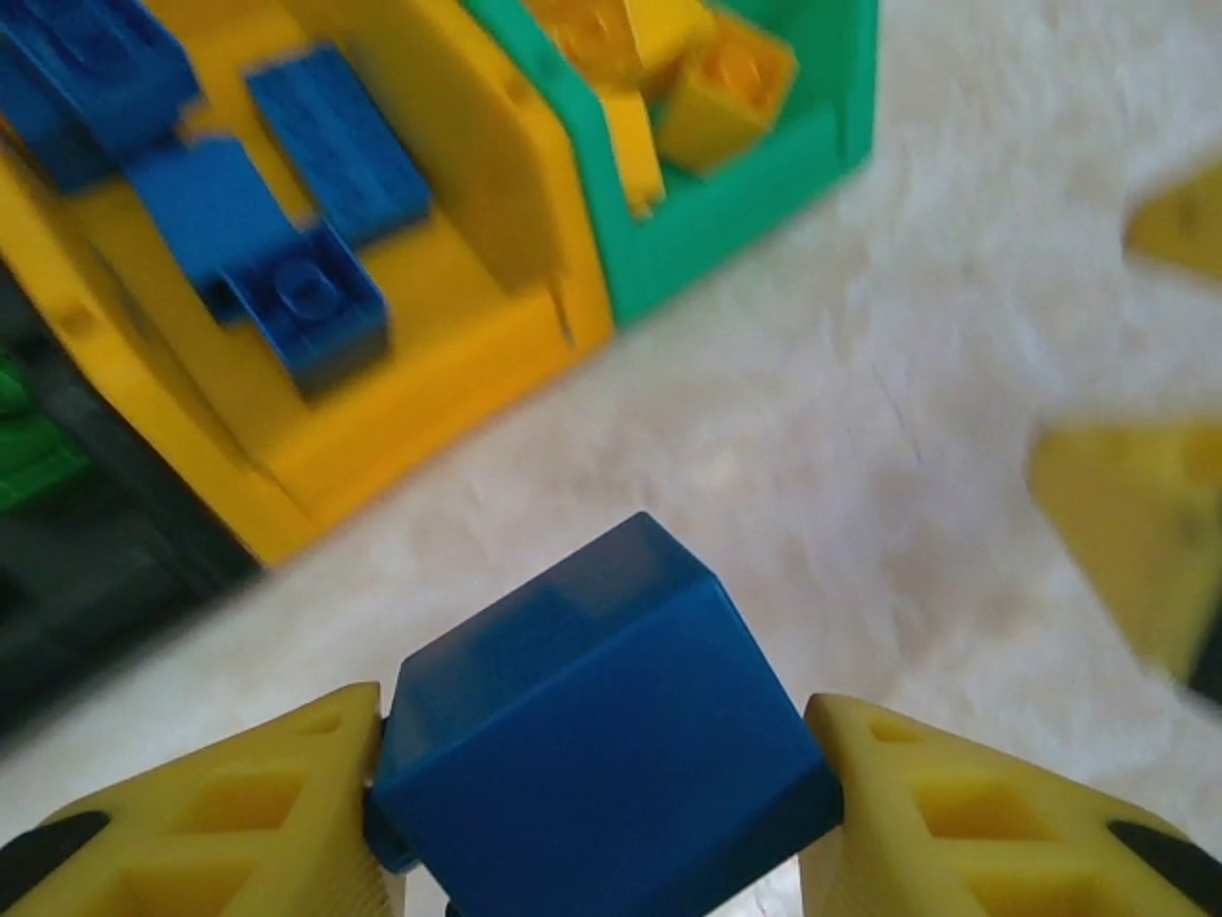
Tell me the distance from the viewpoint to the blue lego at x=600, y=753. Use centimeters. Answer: 7.5 centimeters
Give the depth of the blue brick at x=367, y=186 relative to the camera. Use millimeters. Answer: 235 millimeters
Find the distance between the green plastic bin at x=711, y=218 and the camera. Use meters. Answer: 0.236 meters
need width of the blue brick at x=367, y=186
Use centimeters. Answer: 3.2 centimeters
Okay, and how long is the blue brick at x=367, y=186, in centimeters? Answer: 6.4 centimeters
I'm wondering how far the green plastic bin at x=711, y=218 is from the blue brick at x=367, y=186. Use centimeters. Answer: 10.8 centimeters
